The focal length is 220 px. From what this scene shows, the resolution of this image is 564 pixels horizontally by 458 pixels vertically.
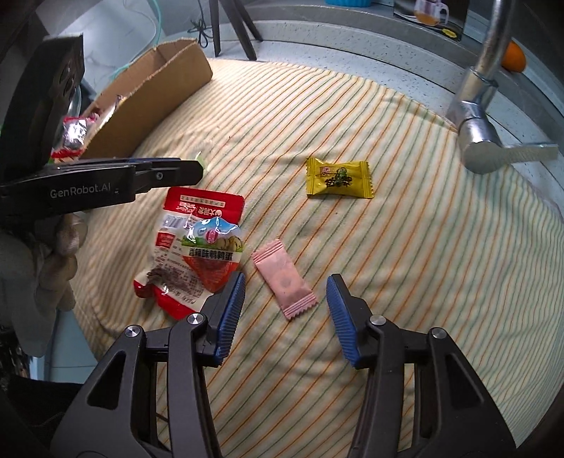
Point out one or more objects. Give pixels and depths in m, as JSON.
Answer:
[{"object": "pink candy", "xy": [283, 278], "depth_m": 0.136}]

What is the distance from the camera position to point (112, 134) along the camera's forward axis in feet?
0.560

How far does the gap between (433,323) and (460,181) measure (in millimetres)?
114

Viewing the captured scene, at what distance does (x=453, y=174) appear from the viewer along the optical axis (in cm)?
13.6

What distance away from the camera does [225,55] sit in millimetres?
333

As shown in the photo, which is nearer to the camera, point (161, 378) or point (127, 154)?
point (161, 378)

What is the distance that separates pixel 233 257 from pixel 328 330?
7.6 cm

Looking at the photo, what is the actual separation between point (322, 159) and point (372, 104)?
9.0cm

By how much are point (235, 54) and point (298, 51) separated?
0.127 meters

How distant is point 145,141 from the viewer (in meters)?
0.214

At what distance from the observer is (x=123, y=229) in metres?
0.177

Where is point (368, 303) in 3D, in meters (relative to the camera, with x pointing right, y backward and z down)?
(0.053, -0.121, 0.050)

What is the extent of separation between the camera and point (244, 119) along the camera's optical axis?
19.2 cm

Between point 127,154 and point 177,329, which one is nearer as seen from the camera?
point 177,329

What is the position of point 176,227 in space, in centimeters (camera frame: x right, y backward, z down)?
(-8.3, -15.5, 0.4)

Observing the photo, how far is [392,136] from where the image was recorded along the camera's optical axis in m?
0.159

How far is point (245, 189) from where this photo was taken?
0.161m

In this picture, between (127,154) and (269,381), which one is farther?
(127,154)
